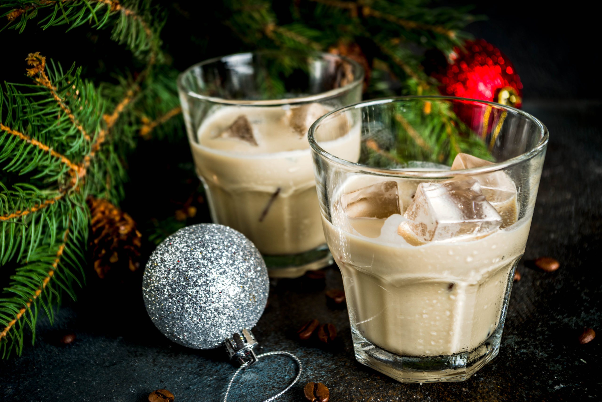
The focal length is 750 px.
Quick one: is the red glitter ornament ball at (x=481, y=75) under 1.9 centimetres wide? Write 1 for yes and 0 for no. 0
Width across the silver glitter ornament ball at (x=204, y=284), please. About 4.6 centimetres, judging by the image.
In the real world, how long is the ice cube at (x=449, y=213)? It's about 3.3 centimetres long.
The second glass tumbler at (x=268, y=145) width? About 7.8 centimetres across.
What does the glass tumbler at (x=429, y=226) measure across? Around 7.6 centimetres, I'd say.
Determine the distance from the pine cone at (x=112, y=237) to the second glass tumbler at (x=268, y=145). approx 8.0 centimetres
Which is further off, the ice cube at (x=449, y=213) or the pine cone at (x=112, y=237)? The pine cone, by depth.
